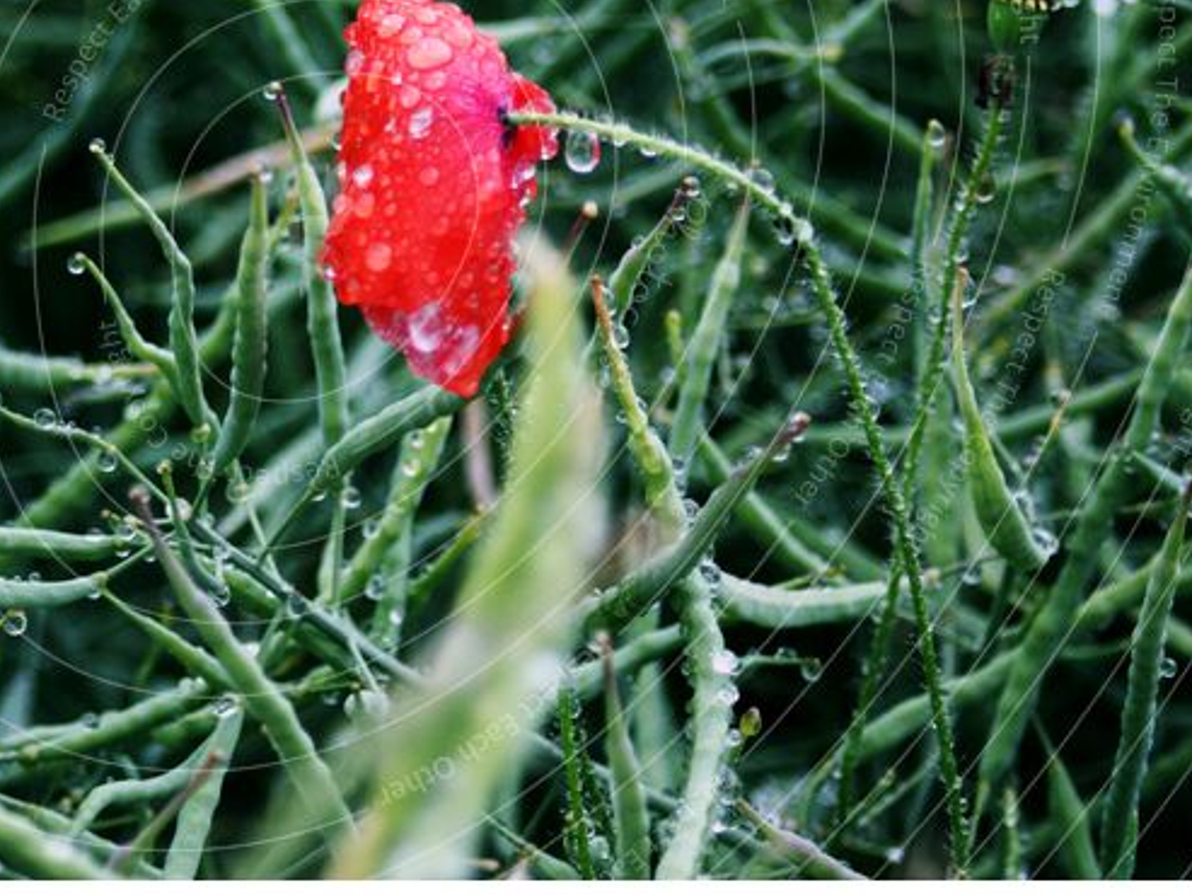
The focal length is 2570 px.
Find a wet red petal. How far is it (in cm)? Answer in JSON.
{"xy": [431, 182], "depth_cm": 37.6}
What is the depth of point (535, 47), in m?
0.485
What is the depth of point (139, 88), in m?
0.509
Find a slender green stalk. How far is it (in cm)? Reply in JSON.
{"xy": [854, 405], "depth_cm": 38.1}
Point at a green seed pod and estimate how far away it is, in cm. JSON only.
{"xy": [987, 465], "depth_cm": 38.0}
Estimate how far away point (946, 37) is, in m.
0.493
